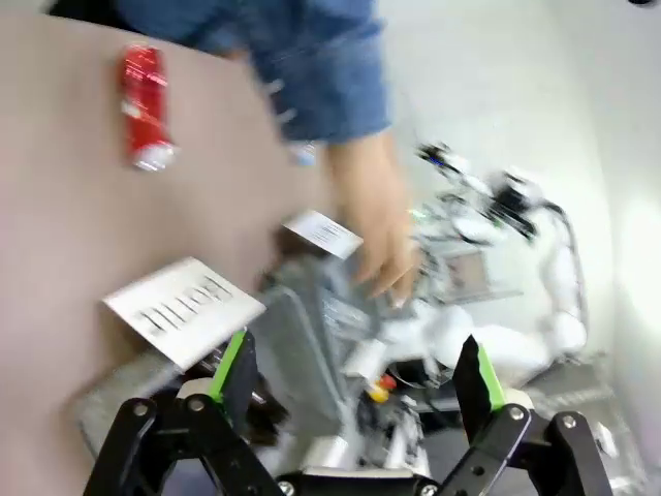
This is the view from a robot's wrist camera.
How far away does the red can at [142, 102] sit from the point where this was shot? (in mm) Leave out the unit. 346
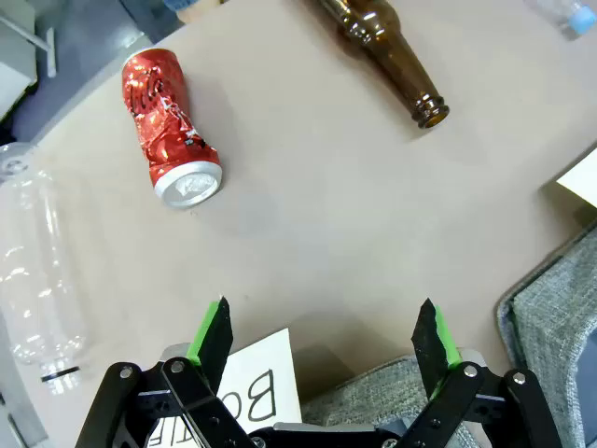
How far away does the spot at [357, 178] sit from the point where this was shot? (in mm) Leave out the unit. 237
